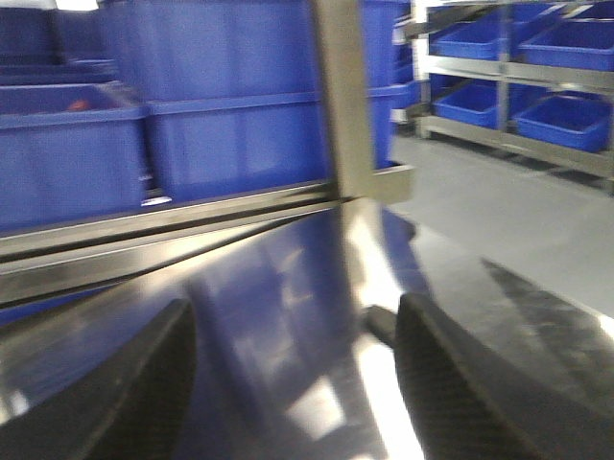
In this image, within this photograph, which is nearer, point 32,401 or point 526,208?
point 32,401

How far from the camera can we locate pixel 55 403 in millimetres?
74

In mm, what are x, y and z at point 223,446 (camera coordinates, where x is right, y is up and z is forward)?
(-56, -182, 372)

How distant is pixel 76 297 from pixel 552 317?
0.56 metres

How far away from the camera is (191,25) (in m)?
0.69

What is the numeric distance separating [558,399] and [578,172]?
9.901 ft

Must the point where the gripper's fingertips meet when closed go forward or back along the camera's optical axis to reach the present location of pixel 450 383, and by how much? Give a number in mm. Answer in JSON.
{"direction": "back", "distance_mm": 33}

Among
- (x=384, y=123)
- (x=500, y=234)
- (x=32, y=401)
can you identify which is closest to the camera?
(x=32, y=401)

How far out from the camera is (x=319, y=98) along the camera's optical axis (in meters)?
0.80

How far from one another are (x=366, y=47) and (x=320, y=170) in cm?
22.2

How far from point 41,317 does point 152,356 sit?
1.910ft

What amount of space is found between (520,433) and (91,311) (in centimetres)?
59.2

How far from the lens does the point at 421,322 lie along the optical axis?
102 mm

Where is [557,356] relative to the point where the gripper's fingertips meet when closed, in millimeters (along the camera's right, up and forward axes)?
(232, -98, 304)

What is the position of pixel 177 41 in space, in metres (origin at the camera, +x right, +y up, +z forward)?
(-0.168, 0.243, 0.687)

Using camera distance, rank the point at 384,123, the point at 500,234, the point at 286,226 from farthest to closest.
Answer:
1. the point at 500,234
2. the point at 384,123
3. the point at 286,226

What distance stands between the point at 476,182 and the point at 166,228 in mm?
2335

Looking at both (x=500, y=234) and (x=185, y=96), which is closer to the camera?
(x=185, y=96)

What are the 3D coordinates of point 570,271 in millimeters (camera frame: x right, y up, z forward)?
(1077, -239, 1880)

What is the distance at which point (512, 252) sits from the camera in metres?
2.05

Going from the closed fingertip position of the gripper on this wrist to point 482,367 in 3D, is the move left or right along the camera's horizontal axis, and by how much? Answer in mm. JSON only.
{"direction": "right", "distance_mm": 33}

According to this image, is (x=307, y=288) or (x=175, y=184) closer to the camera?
(x=307, y=288)

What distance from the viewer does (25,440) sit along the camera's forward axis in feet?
0.21

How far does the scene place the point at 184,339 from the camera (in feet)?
0.36

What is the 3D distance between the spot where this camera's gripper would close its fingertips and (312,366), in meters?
0.34

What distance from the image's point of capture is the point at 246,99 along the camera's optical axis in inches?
29.76

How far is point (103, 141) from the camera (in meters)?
0.68
